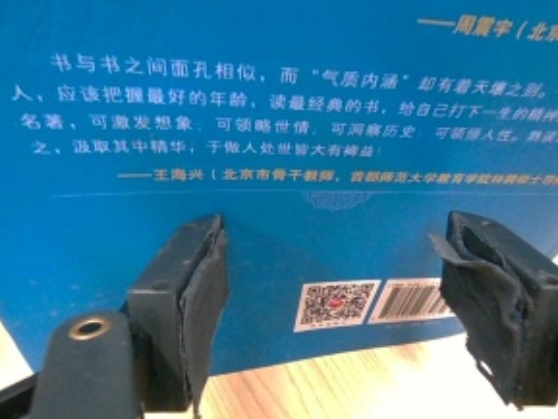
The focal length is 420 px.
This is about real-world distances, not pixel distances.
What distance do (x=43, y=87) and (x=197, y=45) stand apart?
2.8cm

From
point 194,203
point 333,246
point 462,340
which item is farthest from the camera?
point 462,340

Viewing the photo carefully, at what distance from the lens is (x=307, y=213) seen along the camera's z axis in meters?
0.107

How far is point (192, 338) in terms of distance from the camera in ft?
0.232

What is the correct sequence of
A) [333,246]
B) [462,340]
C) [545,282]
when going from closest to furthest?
[545,282] → [333,246] → [462,340]

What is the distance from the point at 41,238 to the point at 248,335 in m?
0.064

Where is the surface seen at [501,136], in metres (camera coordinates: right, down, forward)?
(0.053, -0.018, 0.097)

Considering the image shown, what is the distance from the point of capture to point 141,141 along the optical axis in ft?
0.284

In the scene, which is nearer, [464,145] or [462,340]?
[464,145]

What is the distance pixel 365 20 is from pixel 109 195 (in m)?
0.065

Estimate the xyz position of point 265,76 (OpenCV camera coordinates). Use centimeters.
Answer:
(-0.2, -2.5, 8.0)

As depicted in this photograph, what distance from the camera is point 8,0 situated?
0.066 meters

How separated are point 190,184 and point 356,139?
3.8 centimetres

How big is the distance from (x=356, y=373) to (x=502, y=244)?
0.097 m

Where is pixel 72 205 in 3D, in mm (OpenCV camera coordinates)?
(-46, -1, 95)

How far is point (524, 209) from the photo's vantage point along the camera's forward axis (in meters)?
0.101

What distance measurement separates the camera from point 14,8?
2.64 inches

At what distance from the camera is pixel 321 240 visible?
0.114 m

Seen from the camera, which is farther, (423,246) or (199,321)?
(423,246)

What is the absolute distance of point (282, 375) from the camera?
154mm

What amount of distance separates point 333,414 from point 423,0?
132mm

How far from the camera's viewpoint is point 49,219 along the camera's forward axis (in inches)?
3.81

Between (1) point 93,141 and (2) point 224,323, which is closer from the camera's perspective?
(1) point 93,141
